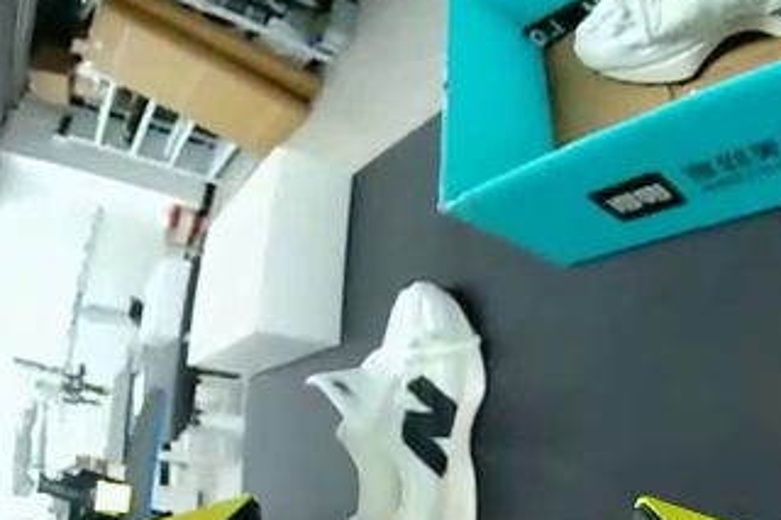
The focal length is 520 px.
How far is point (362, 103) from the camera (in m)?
2.67
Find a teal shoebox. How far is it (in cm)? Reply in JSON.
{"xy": [687, 150], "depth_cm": 27.8}
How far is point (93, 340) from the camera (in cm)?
366.4
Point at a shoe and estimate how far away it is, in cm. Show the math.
Location: (411, 401)
Opposite edges: (337, 438), (479, 403)
Apparent size = sqrt((479 - 337)^2 + (438 - 403)^2) = 146 px
Real size: about 14.8 cm
Distance = focal length * real size / apparent size = 520 * 14.8 / 146 = 52.7 cm
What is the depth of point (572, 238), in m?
0.41
